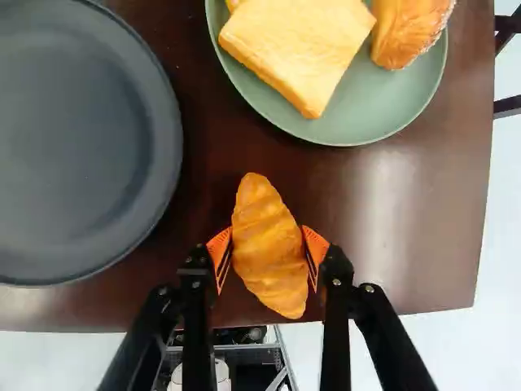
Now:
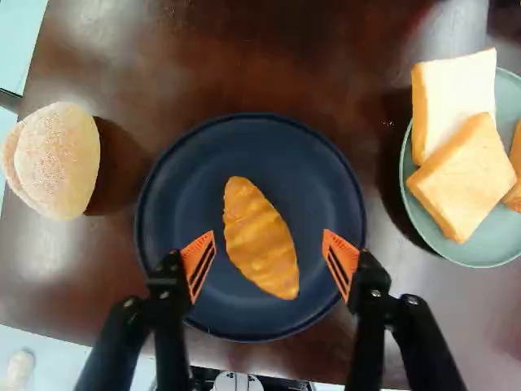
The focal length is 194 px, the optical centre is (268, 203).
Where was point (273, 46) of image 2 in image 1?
out of view
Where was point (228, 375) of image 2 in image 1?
hidden
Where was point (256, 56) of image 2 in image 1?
out of view
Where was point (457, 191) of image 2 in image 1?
[287, 38]
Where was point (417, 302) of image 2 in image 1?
on the gripper
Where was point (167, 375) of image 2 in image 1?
on the gripper
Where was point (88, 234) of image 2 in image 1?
out of view
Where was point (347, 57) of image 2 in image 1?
out of view
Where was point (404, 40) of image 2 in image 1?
out of view
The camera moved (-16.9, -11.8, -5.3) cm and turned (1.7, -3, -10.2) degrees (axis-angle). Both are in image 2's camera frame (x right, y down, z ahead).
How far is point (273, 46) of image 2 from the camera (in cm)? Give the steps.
Same point in image 1: out of view, so can't triangulate
Estimated depth ≈ 22.2 cm
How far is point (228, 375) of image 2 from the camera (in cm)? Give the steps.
Same point in image 1: hidden, so can't triangulate
Estimated depth ≈ 62.7 cm
